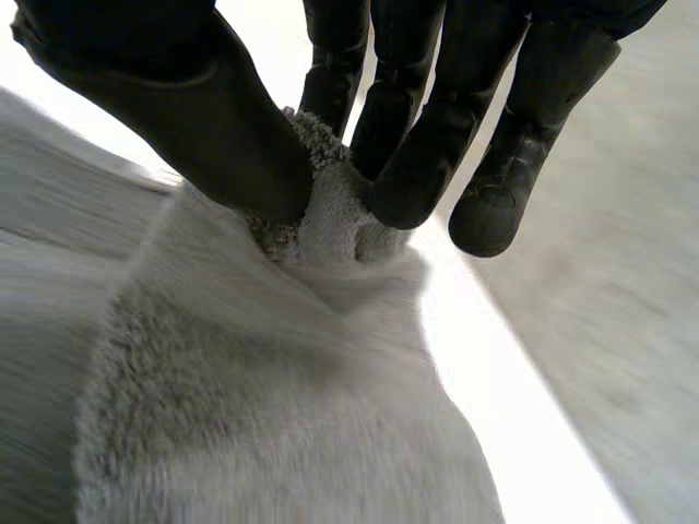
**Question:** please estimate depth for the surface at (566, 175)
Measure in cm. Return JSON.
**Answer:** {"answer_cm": 60.7}

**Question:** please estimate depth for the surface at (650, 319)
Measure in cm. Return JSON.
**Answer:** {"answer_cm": 53.1}

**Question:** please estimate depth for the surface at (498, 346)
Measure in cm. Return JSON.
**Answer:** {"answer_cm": 56.4}

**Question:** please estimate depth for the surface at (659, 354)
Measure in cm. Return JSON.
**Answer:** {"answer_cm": 52.2}

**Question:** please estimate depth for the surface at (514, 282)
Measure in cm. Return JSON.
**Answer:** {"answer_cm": 63.7}

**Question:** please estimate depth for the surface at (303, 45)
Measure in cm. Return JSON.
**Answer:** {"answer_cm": 79.9}

